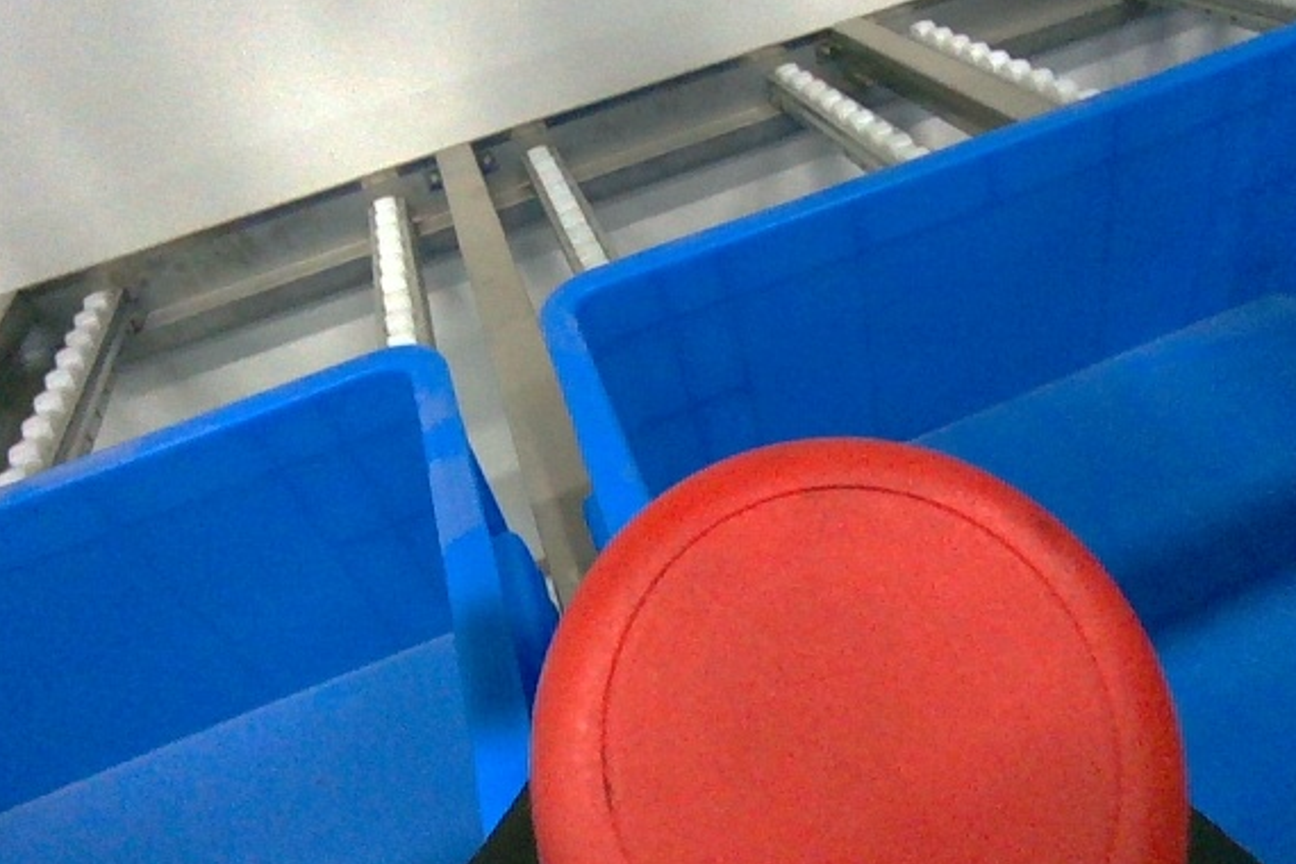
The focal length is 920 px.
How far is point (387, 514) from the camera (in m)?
0.399
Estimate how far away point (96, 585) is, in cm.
37.3
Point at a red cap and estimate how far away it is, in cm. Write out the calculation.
Position in the image: (851, 690)
Opposite edges: (542, 684), (1162, 684)
Span in the image = 1162 − 542 = 620 px
Actual span ≈ 4.9 cm
Depth = focal length × actual span / span in the image = 920 × 4.9 / 620 = 7.3 cm
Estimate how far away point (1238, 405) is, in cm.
47.3
